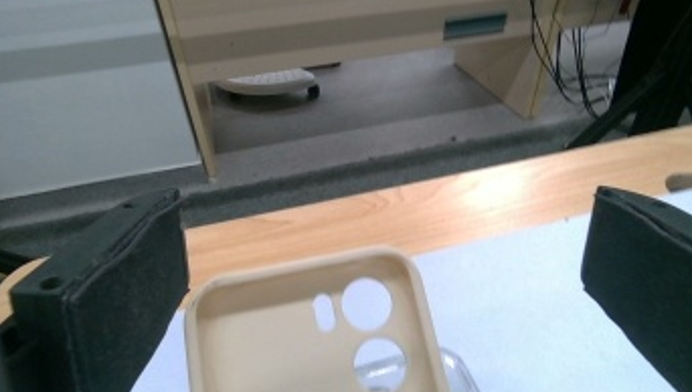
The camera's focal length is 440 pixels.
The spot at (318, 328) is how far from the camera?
Its depth is about 16 cm.

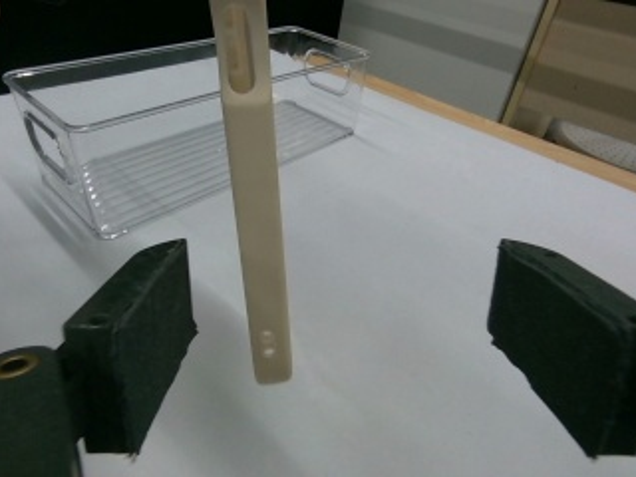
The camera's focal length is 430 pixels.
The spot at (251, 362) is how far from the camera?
Its depth is about 20 cm.

